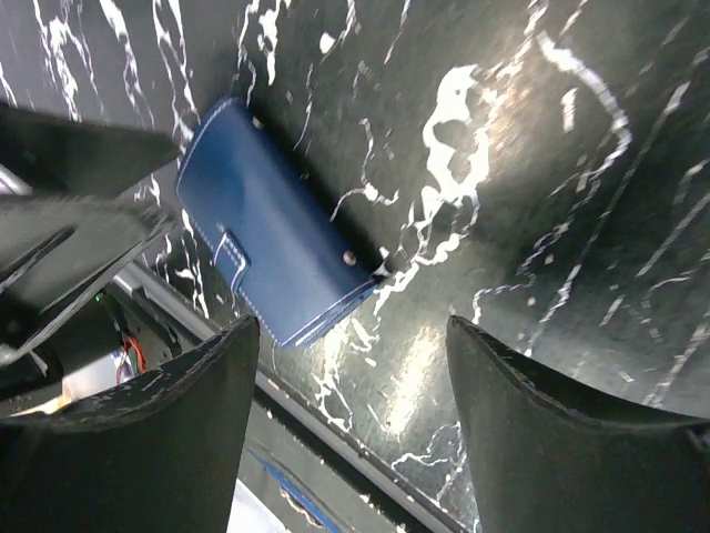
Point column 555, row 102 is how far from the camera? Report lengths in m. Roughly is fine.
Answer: 0.12 meters
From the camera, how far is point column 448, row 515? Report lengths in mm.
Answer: 225 millimeters
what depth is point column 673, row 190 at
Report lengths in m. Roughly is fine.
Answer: 0.11 meters
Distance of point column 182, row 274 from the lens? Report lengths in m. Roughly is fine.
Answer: 0.31 meters
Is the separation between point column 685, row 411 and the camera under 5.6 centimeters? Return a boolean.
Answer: false
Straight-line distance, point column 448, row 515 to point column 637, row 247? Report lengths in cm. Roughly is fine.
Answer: 17 centimeters
